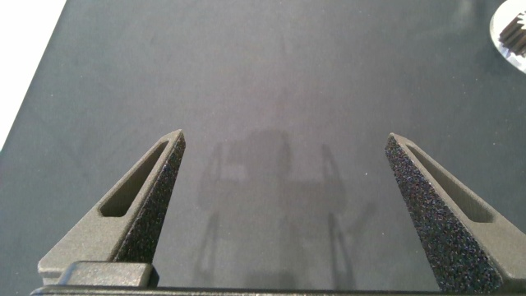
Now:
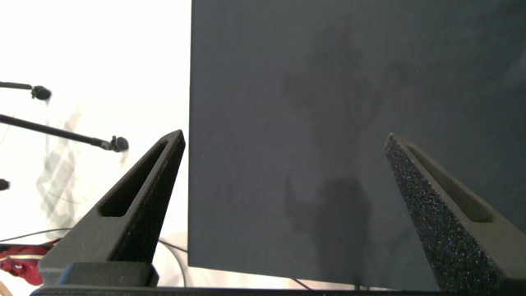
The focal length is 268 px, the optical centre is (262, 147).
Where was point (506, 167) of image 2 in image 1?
[478, 109]
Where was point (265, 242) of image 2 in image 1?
hidden
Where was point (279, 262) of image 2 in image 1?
hidden
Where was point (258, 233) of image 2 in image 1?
hidden
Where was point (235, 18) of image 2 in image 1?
out of view
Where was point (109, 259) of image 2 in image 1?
on the gripper
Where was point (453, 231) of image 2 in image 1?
on the gripper
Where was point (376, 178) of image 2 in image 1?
[321, 124]
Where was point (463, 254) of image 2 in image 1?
on the gripper
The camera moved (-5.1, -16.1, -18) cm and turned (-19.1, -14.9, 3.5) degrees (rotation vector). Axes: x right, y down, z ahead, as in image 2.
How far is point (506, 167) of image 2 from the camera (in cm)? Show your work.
In image 1: (478, 109)
Lens distortion: small
Corrected for the turn = (478, 109) rotated by (19.1, 14.9, -3.5) degrees = (673, -48)
Shift in y = -48 - 167 = -215 px
Pixels from centre = -48 - 147 = -195 px
Depth = (focal length × move down - pixels from centre × move ahead) / shift = (268 × (-16.1) - (-195) × (-18)) / (-215) = (-4314.8 - 3510) / (-215) = -7824.8 / (-215) = 36.4 cm
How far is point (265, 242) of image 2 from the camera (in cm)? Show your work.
In image 1: hidden, so can't triangulate
Estimated depth ≈ 44.3 cm
